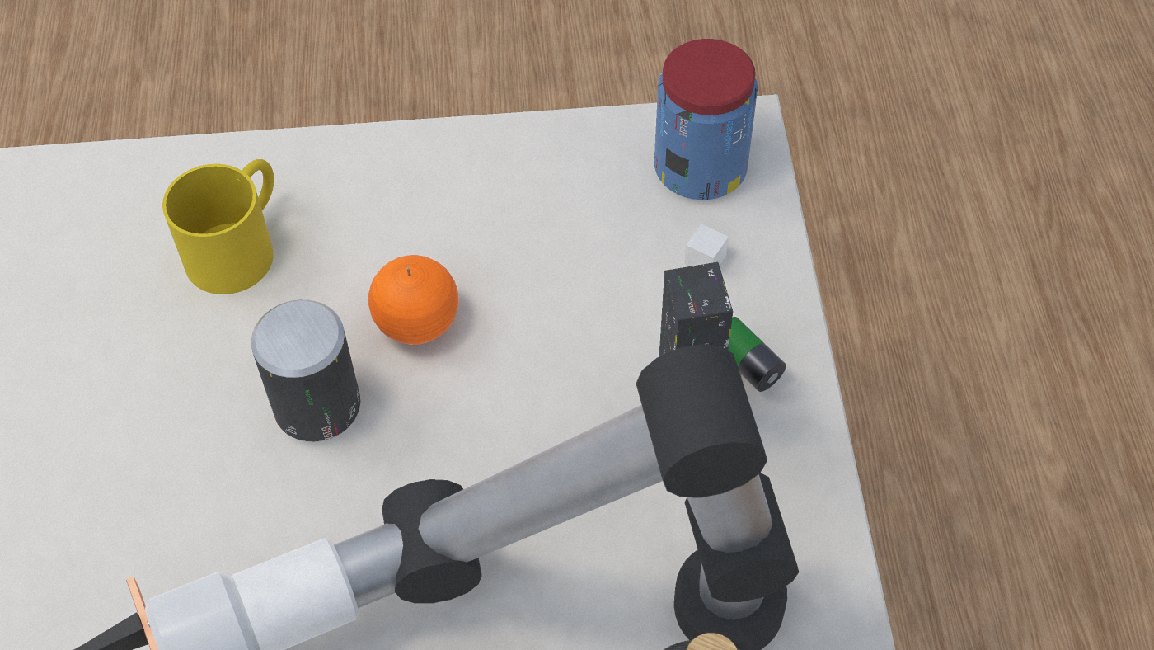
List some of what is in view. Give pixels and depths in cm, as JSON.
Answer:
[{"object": "block", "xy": [706, 247], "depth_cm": 135.9}, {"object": "battery", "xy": [754, 357], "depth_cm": 128.8}]

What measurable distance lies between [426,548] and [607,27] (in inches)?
64.53

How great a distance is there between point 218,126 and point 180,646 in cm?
155.4

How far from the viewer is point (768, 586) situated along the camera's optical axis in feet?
3.563

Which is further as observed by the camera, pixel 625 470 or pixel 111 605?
pixel 111 605

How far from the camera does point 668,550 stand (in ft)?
4.015

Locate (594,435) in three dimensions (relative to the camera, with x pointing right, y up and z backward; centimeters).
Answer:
(1.1, -7.2, -98.7)

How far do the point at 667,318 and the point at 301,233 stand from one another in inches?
16.13

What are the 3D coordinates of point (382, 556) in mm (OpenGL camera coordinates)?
(-142, -170, -1121)

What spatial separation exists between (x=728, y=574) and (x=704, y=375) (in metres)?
0.194

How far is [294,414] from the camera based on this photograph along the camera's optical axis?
124.3 centimetres

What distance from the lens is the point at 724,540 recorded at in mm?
1039

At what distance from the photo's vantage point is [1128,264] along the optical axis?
231.3cm

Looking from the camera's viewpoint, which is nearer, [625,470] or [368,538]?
[625,470]

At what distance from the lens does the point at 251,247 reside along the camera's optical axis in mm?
1340

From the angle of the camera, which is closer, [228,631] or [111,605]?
[228,631]

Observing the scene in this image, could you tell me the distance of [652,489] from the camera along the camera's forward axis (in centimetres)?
125.5

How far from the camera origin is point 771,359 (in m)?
1.287
